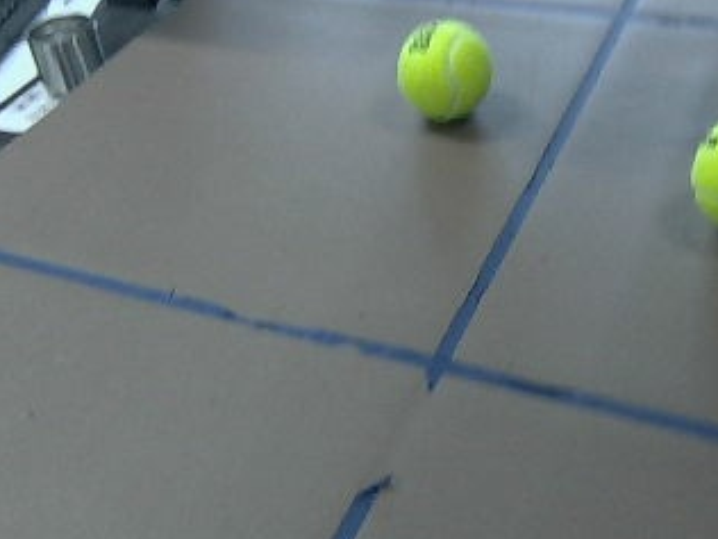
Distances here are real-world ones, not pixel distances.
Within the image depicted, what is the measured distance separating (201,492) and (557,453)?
0.174 m

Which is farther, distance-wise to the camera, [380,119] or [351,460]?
[380,119]

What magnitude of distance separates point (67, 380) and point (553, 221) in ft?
0.985

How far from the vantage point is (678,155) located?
68.8cm

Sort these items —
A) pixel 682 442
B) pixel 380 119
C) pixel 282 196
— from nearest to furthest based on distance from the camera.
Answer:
pixel 682 442 → pixel 282 196 → pixel 380 119

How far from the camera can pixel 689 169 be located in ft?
2.215

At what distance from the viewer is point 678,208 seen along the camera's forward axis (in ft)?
2.120

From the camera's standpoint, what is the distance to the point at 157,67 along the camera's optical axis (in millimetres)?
875

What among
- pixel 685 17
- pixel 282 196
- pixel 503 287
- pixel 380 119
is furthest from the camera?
pixel 685 17

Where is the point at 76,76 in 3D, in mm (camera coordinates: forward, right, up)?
(919, -243, 167)

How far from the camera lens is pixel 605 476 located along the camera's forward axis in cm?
50.2

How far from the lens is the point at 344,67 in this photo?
2.746 feet

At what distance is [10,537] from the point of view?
0.526 metres

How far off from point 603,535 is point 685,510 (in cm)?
4.0

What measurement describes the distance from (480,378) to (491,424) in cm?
3.1

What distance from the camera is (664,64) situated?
2.549 feet

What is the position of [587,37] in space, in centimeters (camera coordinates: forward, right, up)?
(82.2, 18.2, 18.5)

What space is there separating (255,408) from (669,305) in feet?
0.762

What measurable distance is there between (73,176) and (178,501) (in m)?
0.317

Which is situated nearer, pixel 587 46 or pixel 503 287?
pixel 503 287

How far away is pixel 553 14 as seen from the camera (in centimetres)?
85.9

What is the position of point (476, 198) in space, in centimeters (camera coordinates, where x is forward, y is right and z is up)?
(68.0, 7.6, 4.6)

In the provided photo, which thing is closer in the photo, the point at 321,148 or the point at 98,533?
the point at 98,533
